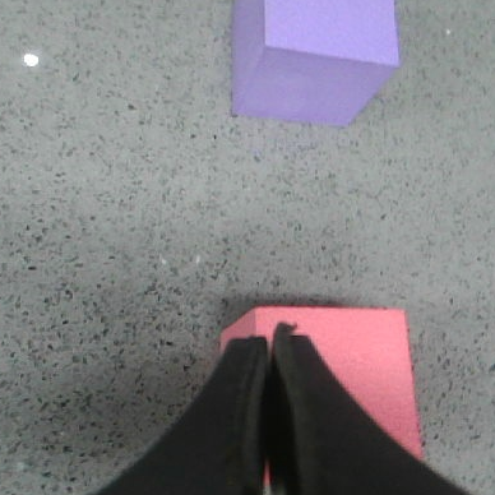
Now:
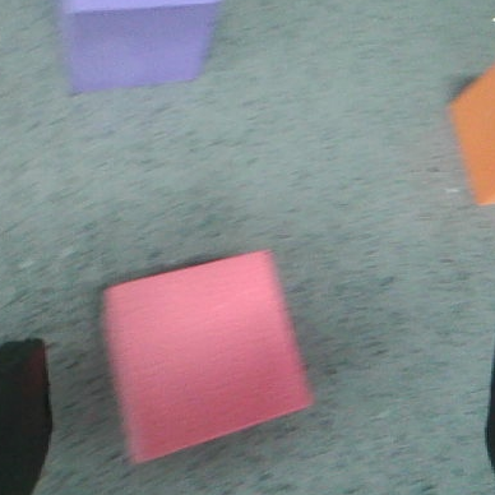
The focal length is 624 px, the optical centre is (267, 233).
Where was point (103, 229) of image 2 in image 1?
[235, 247]
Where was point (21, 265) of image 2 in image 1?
[157, 261]
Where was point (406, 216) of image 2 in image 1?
out of view
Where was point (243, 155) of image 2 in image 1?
[376, 208]
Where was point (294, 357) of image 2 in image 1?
[416, 420]
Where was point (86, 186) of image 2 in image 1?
[227, 203]
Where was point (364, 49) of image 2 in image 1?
out of view
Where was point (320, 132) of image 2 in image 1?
[452, 204]
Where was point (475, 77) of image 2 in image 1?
out of view
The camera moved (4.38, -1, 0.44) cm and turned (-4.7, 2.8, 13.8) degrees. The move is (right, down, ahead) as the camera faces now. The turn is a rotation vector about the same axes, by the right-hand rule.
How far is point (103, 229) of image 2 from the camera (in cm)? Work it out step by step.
Match in image 1: (235, 247)
Lens distortion: small
Without the rotation = (235, 247) rotated by (4.7, -2.8, -13.8) degrees = (203, 207)
Disparity in x = 203 − 103 = 100 px
Pixels from centre = 203 − 267 = -64 px
Depth = (focal length × move right − pixels from centre × move ahead) ÷ disparity = (624 × 4.38 − (-64) × 0.44) ÷ 100 = (2733.12 − (-28.16)) ÷ 100 = 2761.28 ÷ 100 = 27.6 cm
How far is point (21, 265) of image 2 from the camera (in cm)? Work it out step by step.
Match in image 1: (157, 261)
Lens distortion: small
Without the rotation = (157, 261) rotated by (4.7, -2.8, -13.8) degrees = (130, 240)
Disparity in x = 130 − 21 = 109 px
Pixels from centre = 130 − 267 = -137 px
Depth = (focal length × move right − pixels from centre × move ahead) ÷ disparity = (624 × 4.38 − (-137) × 0.44) ÷ 109 = (2733.12 − (-60.28)) ÷ 109 = 2793.4 ÷ 109 = 25.6 cm
